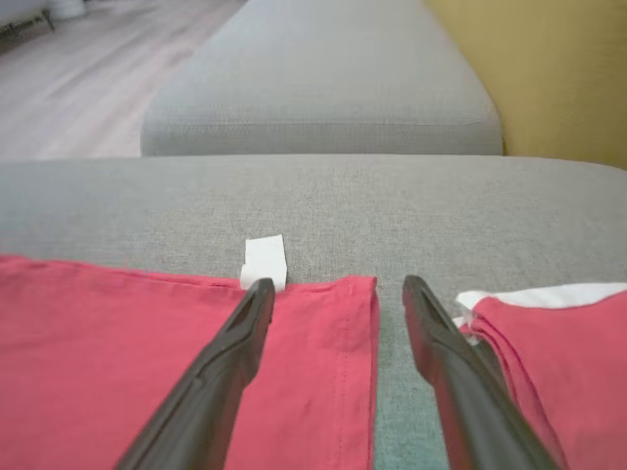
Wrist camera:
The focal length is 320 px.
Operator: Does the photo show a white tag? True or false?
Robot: true
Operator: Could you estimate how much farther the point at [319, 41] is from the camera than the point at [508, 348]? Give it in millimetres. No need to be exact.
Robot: The point at [319, 41] is farther by 472 mm.
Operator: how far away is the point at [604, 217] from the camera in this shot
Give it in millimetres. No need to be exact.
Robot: I'd estimate 243 mm.
